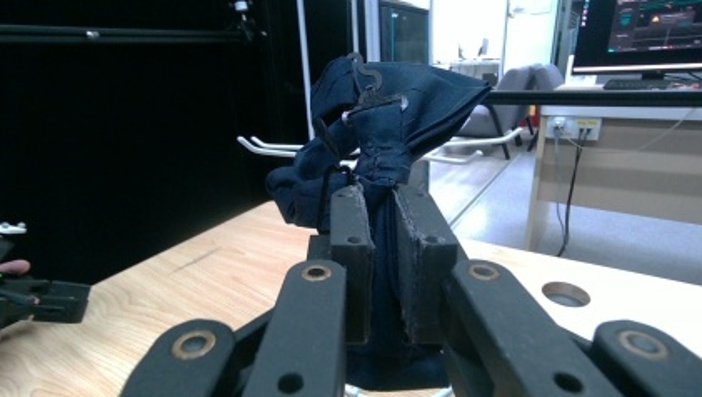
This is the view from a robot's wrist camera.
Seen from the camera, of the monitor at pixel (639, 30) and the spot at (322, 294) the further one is the monitor at pixel (639, 30).
